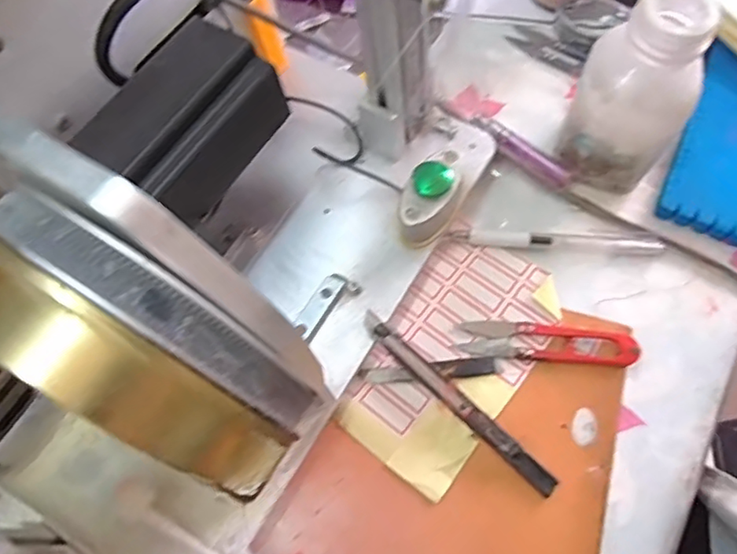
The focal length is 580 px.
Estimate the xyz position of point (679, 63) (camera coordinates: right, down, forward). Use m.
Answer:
(0.157, -0.108, 0.281)

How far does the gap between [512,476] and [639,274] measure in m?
0.148

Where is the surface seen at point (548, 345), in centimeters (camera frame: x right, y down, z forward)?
(10.4, 3.9, 32.8)

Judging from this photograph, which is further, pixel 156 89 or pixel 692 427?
pixel 692 427

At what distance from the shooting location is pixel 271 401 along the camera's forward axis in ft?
0.554

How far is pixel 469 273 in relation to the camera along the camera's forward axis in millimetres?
354

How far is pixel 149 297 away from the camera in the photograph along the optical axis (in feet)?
0.490

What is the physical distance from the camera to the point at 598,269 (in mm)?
349

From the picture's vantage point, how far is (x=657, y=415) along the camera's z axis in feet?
1.020

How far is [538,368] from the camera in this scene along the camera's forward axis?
0.326 meters

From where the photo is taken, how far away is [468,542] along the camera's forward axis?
0.294 metres

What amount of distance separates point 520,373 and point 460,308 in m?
0.052

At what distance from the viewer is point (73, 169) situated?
0.152 metres

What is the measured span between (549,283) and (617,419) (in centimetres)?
8.6

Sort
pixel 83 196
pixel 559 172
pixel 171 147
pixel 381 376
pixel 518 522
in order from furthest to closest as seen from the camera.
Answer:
pixel 559 172 > pixel 381 376 > pixel 518 522 > pixel 171 147 > pixel 83 196

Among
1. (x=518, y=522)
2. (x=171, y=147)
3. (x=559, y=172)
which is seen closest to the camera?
(x=171, y=147)

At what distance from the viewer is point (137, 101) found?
272 mm

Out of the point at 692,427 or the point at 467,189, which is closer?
the point at 692,427

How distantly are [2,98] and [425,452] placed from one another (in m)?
0.268

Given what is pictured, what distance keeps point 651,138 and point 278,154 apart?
0.238m

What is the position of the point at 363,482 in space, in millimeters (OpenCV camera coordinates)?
(-2, 110, 310)

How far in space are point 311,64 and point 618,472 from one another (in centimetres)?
33.7

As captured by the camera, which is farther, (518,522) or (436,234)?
(436,234)
